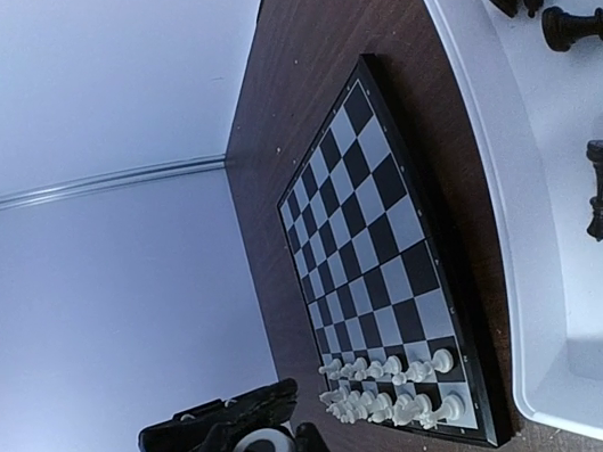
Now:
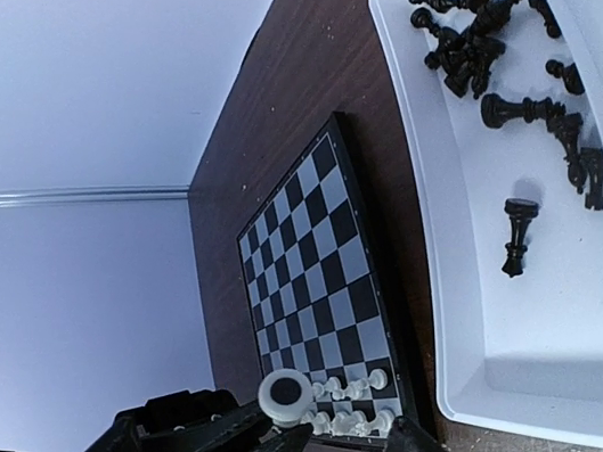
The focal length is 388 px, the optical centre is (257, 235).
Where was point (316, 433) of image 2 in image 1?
[377, 415]
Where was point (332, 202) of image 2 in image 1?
[373, 158]
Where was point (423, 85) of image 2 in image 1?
[464, 10]
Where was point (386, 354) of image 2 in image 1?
[451, 332]
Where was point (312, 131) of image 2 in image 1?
[341, 80]
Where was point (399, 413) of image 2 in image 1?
[468, 400]
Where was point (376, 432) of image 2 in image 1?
[443, 420]
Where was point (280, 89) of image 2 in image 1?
[301, 39]
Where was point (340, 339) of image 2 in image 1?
[397, 314]
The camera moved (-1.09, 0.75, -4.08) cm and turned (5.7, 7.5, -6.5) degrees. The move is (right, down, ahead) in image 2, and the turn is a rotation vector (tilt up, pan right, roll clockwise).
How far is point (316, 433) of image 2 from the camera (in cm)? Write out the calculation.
Match in image 1: (377, 415)
Lens distortion: too large to triangulate
Depth ≈ 34.6 cm
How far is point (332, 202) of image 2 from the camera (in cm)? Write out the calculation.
Match in image 1: (373, 158)
Lens distortion: small
Without the rotation = (373, 158) rotated by (-5.7, -7.5, 6.5) degrees = (324, 209)
Parallax in x = 324 - 332 = -8 px, too small to triangulate
Depth ≈ 32.5 cm
